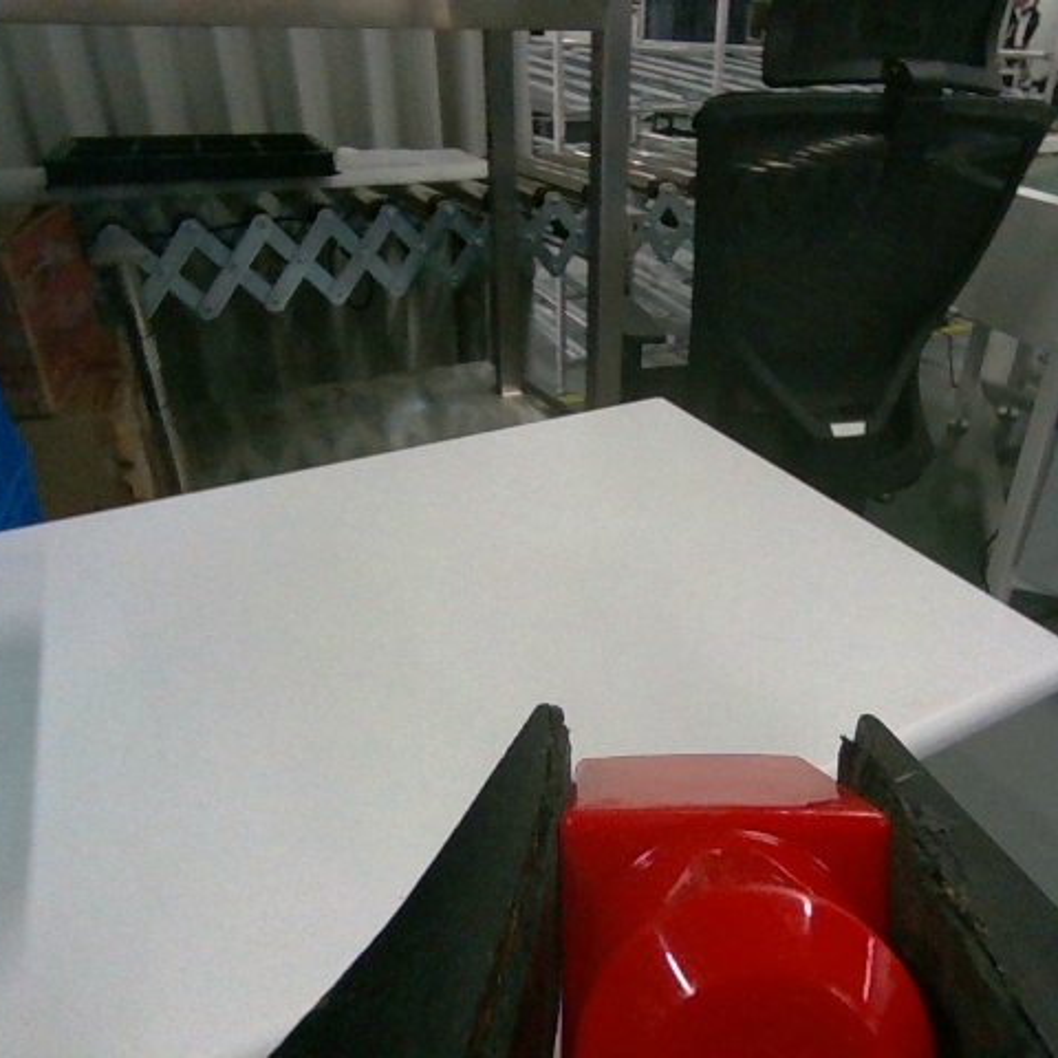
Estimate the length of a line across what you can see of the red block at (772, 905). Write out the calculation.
Physical size ≈ 3.1 cm
Edge pixels: (563, 905), (889, 905)
Size in pixels = 889 - 563 = 326 px
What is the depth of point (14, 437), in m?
0.978
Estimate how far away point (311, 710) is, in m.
0.498
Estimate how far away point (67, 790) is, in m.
0.440
